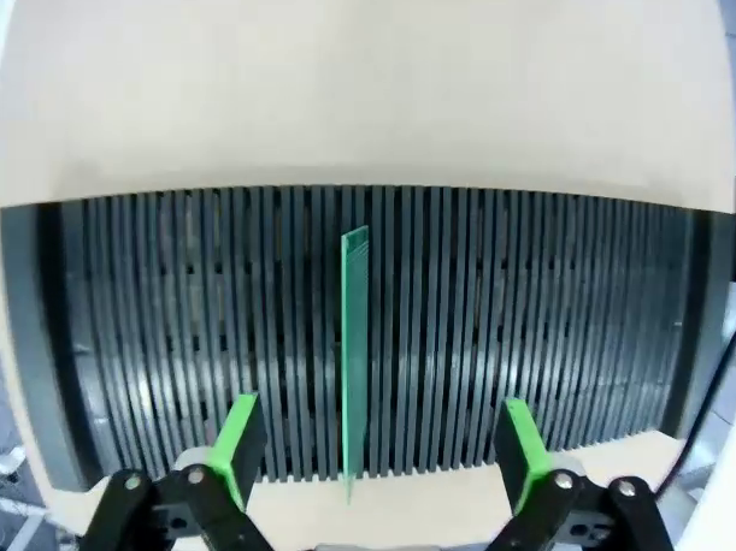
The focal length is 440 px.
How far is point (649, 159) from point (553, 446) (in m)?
0.225

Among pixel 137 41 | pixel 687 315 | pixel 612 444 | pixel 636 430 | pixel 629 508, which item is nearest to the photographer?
pixel 629 508

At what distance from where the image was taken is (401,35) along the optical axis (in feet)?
0.760

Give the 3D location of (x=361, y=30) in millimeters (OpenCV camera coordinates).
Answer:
(-4, -146, 228)

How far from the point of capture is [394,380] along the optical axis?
0.247 m

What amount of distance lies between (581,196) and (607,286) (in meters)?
0.064

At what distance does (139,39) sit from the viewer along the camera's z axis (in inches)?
8.24

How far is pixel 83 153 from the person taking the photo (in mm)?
216

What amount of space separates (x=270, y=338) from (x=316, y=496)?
128 mm

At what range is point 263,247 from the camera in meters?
0.223

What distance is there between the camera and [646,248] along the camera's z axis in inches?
10.01

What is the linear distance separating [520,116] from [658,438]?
31.4cm

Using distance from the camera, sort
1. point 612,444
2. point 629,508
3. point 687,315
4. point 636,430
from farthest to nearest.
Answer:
point 612,444 → point 636,430 → point 687,315 → point 629,508

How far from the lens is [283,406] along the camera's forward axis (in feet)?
0.793

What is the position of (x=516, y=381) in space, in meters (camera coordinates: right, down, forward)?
(0.095, 0.068, 0.259)

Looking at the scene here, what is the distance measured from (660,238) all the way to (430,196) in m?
0.175

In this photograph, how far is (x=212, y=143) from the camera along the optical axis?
22.8cm

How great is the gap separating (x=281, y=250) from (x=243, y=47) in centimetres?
12.4

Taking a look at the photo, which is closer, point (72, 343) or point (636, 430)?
point (72, 343)

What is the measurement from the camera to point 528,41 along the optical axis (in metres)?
0.241

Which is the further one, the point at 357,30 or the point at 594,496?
the point at 357,30

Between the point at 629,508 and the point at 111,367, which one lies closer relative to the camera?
the point at 629,508

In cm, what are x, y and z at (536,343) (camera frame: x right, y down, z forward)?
(10.5, 4.2, 25.3)
